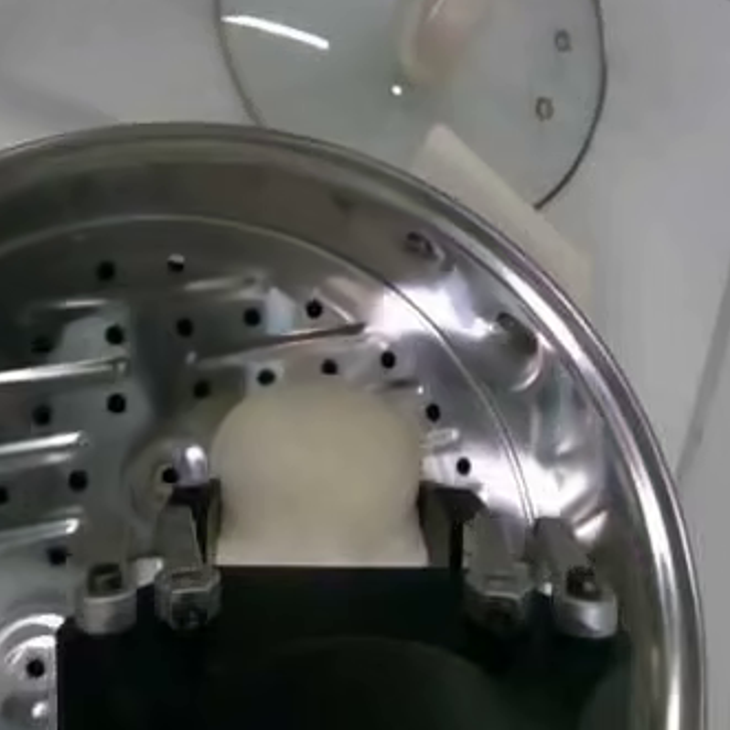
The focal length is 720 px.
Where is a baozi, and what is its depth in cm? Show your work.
Location: (318, 470)
Endpoints: (222, 478), (420, 469)
Span in pixels = sqrt((420 - 222)^2 + (478 - 469)^2) = 198 px
True span ≈ 6.4 cm
Depth = focal length * true span / span in pixels = 720 * 6.4 / 198 = 23.3 cm
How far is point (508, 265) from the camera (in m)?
0.22
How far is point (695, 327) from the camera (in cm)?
51.5
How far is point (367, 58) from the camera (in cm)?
45.5
